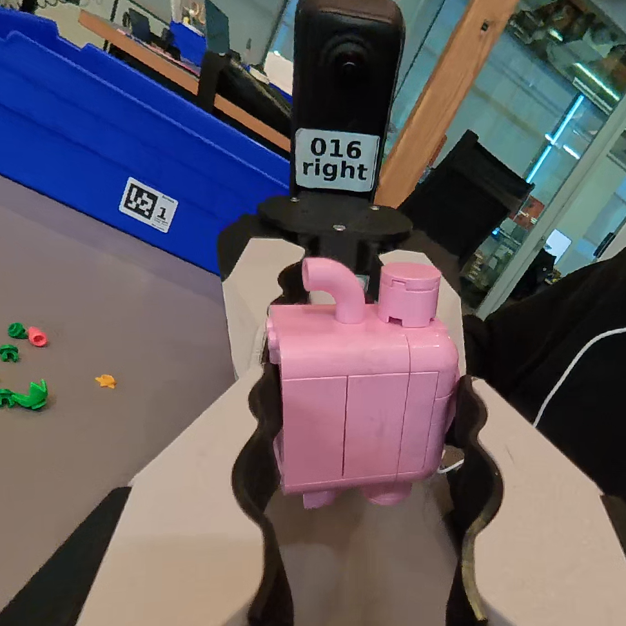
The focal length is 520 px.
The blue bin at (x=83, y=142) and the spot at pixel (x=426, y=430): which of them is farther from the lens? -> The blue bin at (x=83, y=142)
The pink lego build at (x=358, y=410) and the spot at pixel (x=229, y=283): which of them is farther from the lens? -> The spot at pixel (x=229, y=283)
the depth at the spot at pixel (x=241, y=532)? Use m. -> Around 0.080 m
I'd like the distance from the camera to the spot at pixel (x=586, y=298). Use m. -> Around 0.359 m
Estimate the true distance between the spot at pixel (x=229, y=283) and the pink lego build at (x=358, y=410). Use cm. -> Around 8.2 cm
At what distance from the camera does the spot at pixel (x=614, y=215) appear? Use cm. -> Around 465.0 cm
